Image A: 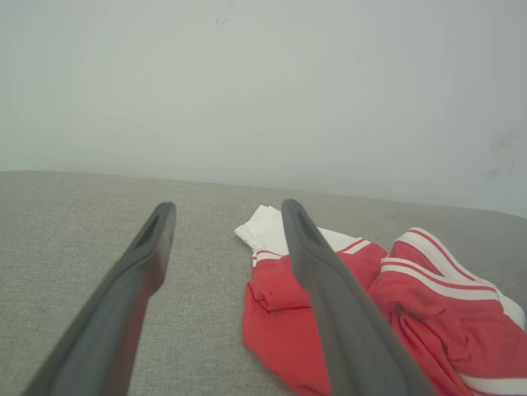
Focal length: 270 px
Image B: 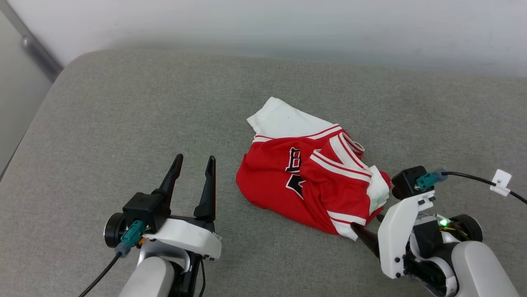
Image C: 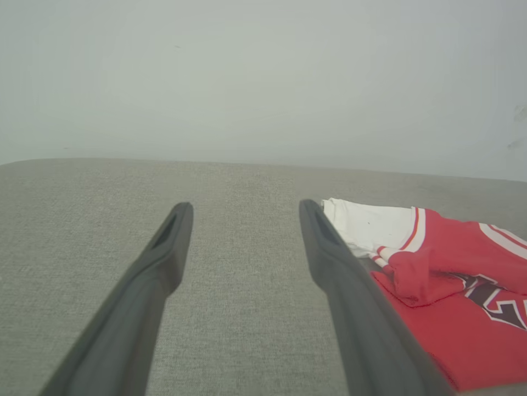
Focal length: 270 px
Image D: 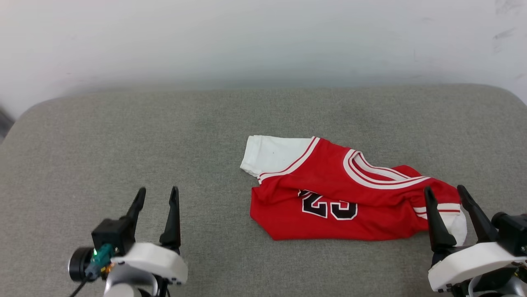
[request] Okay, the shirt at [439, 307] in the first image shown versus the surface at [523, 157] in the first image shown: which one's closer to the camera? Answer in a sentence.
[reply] Depth-wise, of the shirt at [439, 307] in the first image shown and the surface at [523, 157] in the first image shown, the nearer is the shirt at [439, 307] in the first image shown.
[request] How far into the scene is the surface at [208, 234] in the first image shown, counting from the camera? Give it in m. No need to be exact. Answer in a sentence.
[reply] As far as I can tell, the surface at [208, 234] in the first image shown is 0.32 m from the camera.
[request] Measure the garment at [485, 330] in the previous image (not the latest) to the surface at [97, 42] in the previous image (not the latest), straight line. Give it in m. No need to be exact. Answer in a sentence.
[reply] The garment at [485, 330] in the previous image (not the latest) and the surface at [97, 42] in the previous image (not the latest) are 0.70 m apart.
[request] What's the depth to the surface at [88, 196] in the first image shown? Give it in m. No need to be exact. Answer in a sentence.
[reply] The image puts the surface at [88, 196] in the first image shown at a depth of 0.35 m.
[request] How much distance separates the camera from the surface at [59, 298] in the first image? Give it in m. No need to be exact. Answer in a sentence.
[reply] Along the camera's viewing axis, the surface at [59, 298] in the first image is 0.21 m out.
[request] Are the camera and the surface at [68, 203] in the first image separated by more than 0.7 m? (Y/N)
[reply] N
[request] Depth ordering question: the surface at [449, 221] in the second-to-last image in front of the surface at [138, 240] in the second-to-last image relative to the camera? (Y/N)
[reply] N
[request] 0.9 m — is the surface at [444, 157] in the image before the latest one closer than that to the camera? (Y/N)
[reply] Y
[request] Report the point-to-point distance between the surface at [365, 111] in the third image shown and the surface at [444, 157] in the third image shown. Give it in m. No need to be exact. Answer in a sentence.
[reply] The straight-line distance between the surface at [365, 111] in the third image shown and the surface at [444, 157] in the third image shown is 0.27 m.
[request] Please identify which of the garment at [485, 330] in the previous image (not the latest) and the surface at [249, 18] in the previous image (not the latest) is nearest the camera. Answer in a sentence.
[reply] Between the garment at [485, 330] in the previous image (not the latest) and the surface at [249, 18] in the previous image (not the latest), the one closer to the camera is the garment at [485, 330] in the previous image (not the latest).
